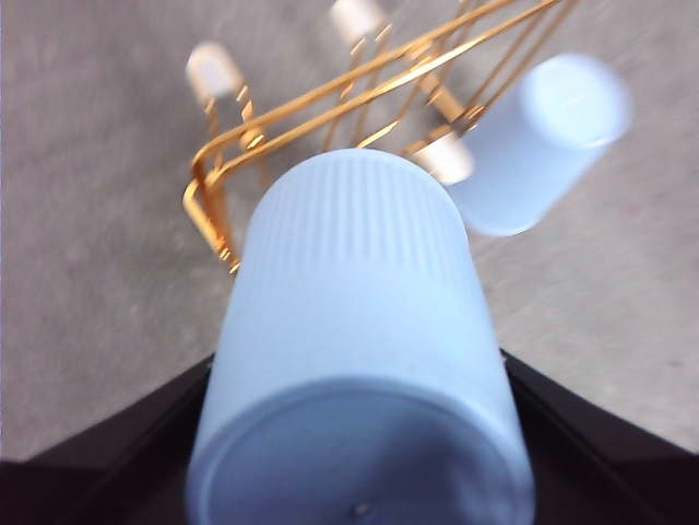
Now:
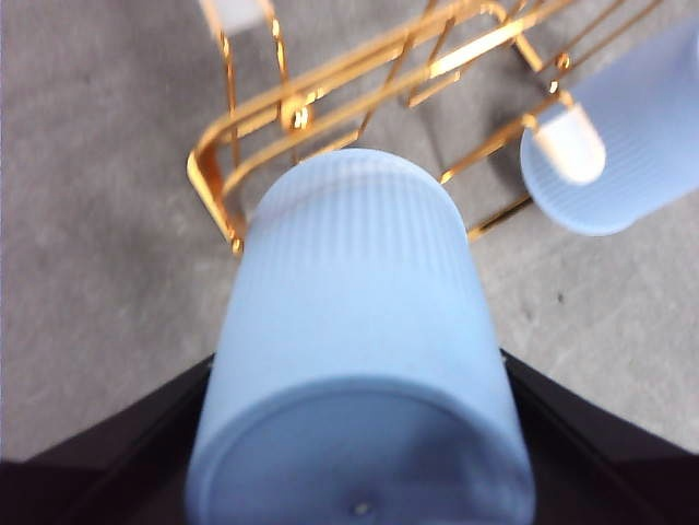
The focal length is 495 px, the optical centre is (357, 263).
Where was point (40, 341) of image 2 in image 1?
[68, 334]
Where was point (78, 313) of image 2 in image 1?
[98, 311]
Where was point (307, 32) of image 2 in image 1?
[277, 95]
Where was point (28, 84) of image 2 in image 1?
[61, 140]
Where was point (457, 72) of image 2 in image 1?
[395, 121]
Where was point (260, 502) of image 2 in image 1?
moved
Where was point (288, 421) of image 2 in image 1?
moved
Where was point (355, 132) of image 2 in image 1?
hidden
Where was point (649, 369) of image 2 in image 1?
[565, 345]
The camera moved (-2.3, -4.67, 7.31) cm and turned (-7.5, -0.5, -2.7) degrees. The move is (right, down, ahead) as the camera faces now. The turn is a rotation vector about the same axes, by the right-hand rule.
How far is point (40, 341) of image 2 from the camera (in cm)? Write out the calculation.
Same point in image 1: (68, 334)
Lens distortion: small
Corrected for the turn = (68, 334) rotated by (7.5, 0.5, 2.7) degrees = (75, 255)
Shift in y = 255 - 341 = -86 px
Pixels from centre = 255 - 263 = -8 px
Depth = (focal length · move down - pixels from centre · move ahead) / shift = (495 · (-4.67) - (-8) · 7.31) / (-86) = (-2311.65 - (-58.48)) / (-86) = -2253.17 / (-86) = 26.2 cm
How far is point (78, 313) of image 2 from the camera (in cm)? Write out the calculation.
Same point in image 1: (98, 311)
Lens distortion: small
Corrected for the turn = (98, 311) rotated by (7.5, 0.5, 2.7) degrees = (104, 234)
Shift in y = 234 - 313 = -79 px
Pixels from centre = 234 - 263 = -29 px
Depth = (focal length · move down - pixels from centre · move ahead) / shift = (495 · (-4.67) - (-29) · 7.31) / (-79) = (-2311.65 - (-211.99)) / (-79) = -2099.66 / (-79) = 26.6 cm
